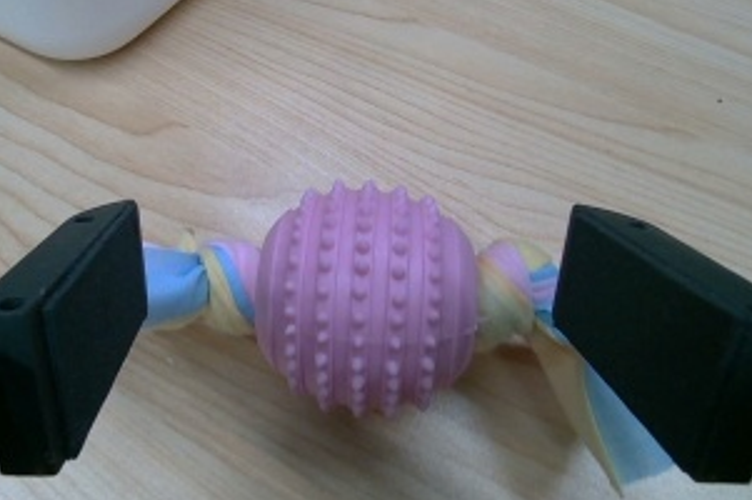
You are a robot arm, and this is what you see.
Give me the depth of the knobbly pink rubber toy near (366, 296).
A. 111 millimeters B. 913 millimeters C. 225 millimeters D. 453 millimeters
Answer: A
will need to grip the knobbly pink rubber toy near (366, 296), how wide is it
A. 102 millimeters B. 216 millimeters C. 48 millimeters D. 23 millimeters
Answer: C
